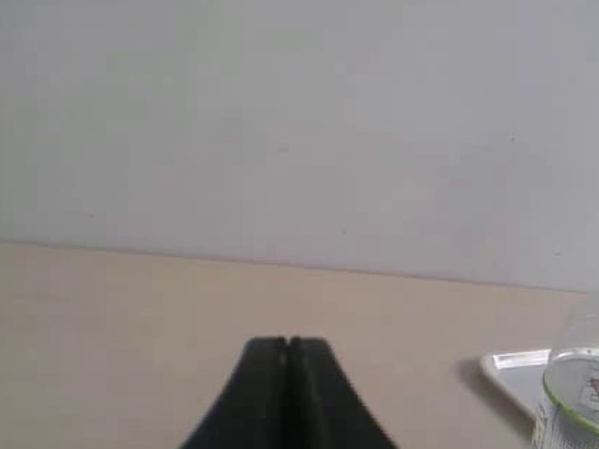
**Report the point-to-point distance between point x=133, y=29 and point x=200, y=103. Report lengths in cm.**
9.0 cm

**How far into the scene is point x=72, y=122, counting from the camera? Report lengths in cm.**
65.4 cm

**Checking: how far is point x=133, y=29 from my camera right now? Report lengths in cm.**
62.3 cm

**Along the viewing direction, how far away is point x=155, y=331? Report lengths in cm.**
58.9 cm

